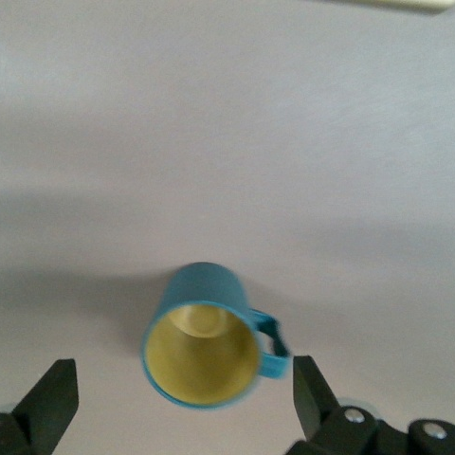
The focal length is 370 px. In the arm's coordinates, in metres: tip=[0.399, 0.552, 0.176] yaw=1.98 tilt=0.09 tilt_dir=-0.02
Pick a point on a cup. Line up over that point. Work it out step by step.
Cup: at (204, 355)
Spot straight below the gripper: (199, 290)
Gap right in the picture ≈ 0.000 m
Gap up in the picture ≈ -0.072 m
Picture right, in the arm's axes = (cos(yaw), sin(yaw)) = (cos(1.98), sin(1.98)) = (-0.398, 0.917)
Picture up, in the arm's axes = (-sin(yaw), cos(yaw)) = (-0.917, -0.398)
Move = gap right × picture right + gap up × picture up = 0.000 × (-0.398, 0.917) + (-0.072) × (-0.917, -0.398) = (0.066, 0.029) m
Target = tip + move = (0.399, 0.552) + (0.066, 0.029) = (0.465, 0.581) m
Distance to move = √(0.066² + 0.029²) = 0.072 m
Lined up to begin with (within 0.02 m)? 0.072 ≥ 0.02, so no
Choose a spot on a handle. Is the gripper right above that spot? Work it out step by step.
Handle: at (276, 362)
Spot straight below the gripper: (199, 290)
Gap right in the picture ≈ 0.054 m
Gap up in the picture ≈ -0.054 m
Picture right, in the arm's axes = (cos(yaw), sin(yaw)) = (cos(1.98), sin(1.98)) = (-0.398, 0.917)
Picture up, in the arm's axes = (-sin(yaw), cos(yaw)) = (-0.917, -0.398)
Move = gap right × picture right + gap up × picture up = 0.054 × (-0.398, 0.917) + (-0.054) × (-0.917, -0.398) = (0.028, 0.071) m
Target = tip + move = (0.399, 0.552) + (0.028, 0.071) = (0.427, 0.623) m
Distance to move = √(0.028² + 0.071²) = 0.076 m
Lined up (within 0.02 m)? 0.076 ≥ 0.02, so no
